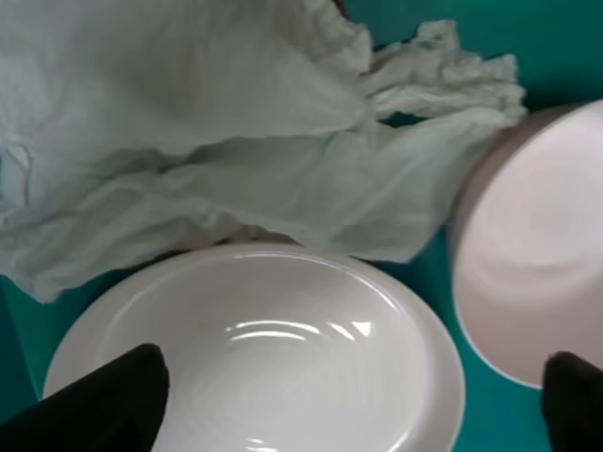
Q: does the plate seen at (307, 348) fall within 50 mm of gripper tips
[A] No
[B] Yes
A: [A] No
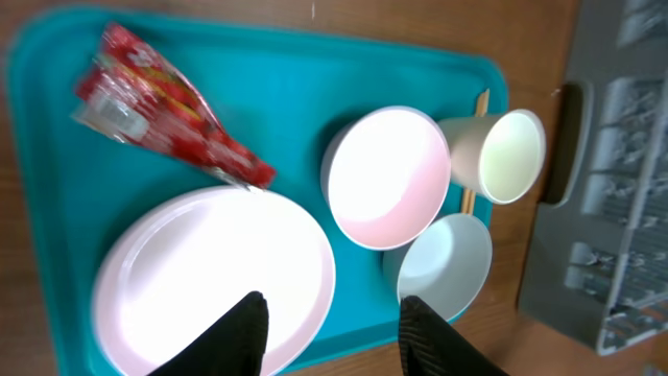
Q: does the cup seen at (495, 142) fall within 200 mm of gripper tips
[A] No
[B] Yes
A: [A] No
